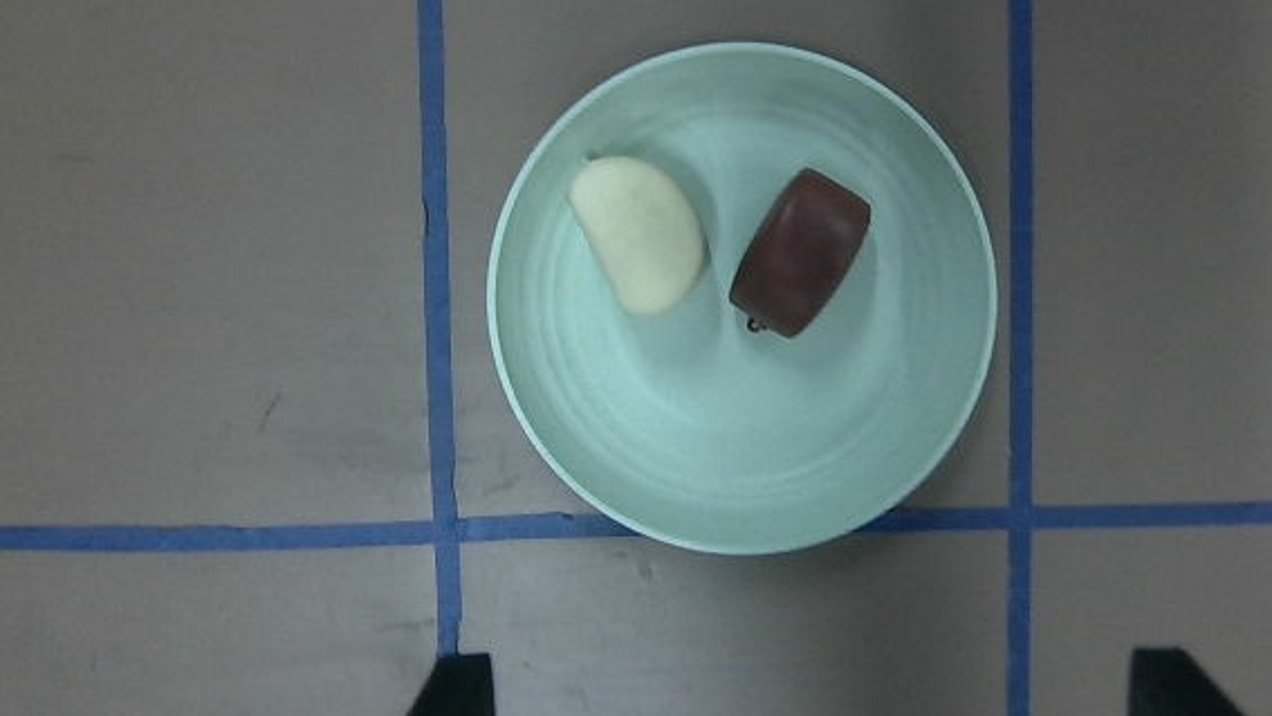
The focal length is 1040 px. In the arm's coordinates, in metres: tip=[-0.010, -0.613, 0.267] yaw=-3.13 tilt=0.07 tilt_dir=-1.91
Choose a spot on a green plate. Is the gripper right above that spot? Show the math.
Green plate: at (721, 438)
Going straight down, the gripper lands at: (739, 412)
Error right in the image: about -0.008 m
Error up in the image: about -0.011 m
Image right, in the arm's axes = (cos(yaw), sin(yaw)) = (cos(-3.13), sin(-3.13)) = (-1.000, -0.012)
Image up, in the arm's axes = (-sin(yaw), cos(yaw)) = (0.012, -1.000)
Move = error right * image right + error up * image up = -0.008 * (-1.000, -0.012) + (-0.011) * (0.012, -1.000) = (0.008, 0.011) m
Target = tip + move = (-0.010, -0.613) + (0.008, 0.011) = (-0.002, -0.602) m
Length of the move = sqrt(0.008^2 + 0.011^2) = 0.014 m
Lined up (within 0.02 m)? 0.014 < 0.02, so yes
